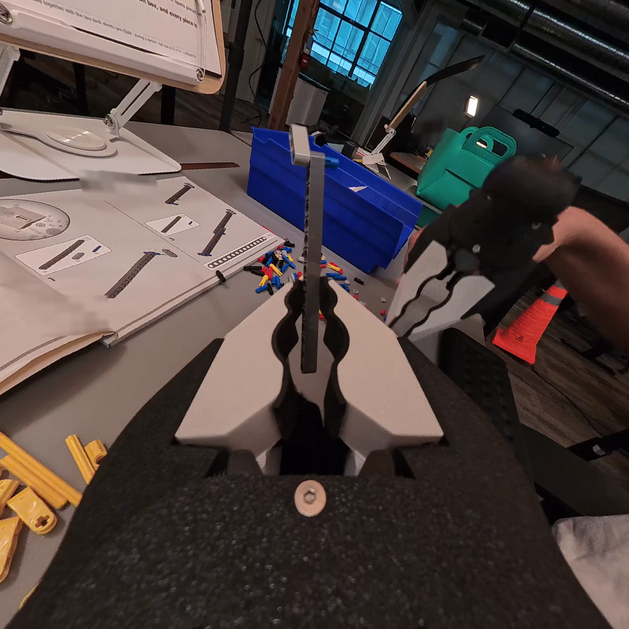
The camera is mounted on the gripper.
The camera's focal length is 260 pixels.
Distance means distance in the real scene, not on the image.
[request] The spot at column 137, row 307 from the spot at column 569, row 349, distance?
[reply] 3647 mm.
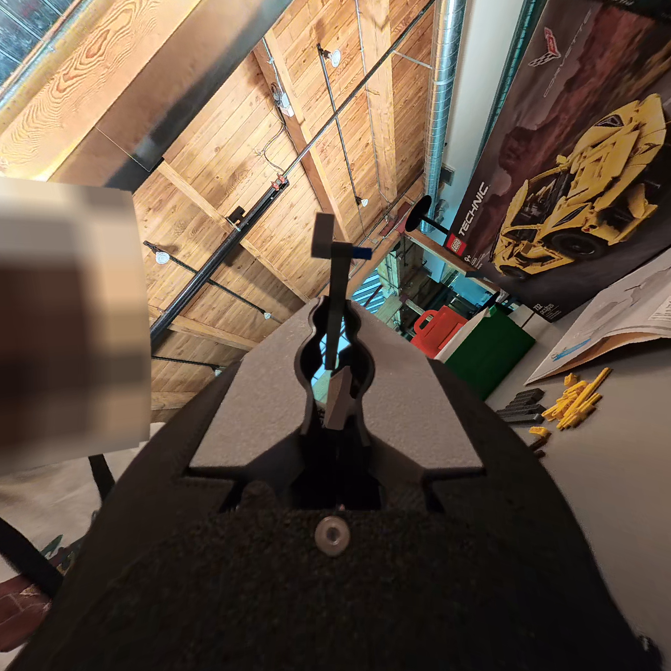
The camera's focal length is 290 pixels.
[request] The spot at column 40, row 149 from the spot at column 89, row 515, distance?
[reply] 2052 mm.
